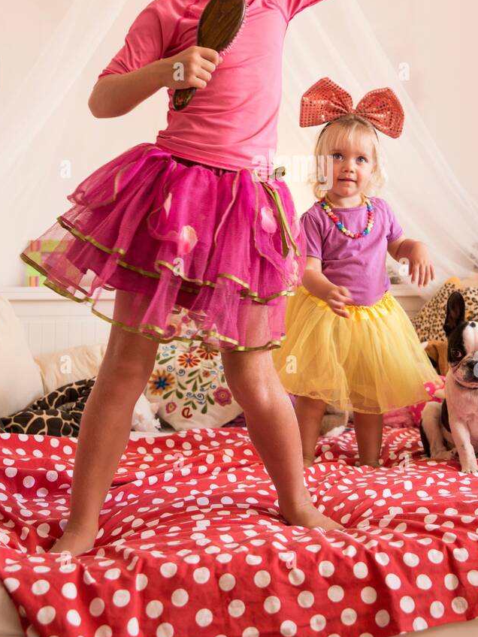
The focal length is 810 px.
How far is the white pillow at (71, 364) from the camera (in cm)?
265.2
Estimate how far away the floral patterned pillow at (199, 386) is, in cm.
257.8
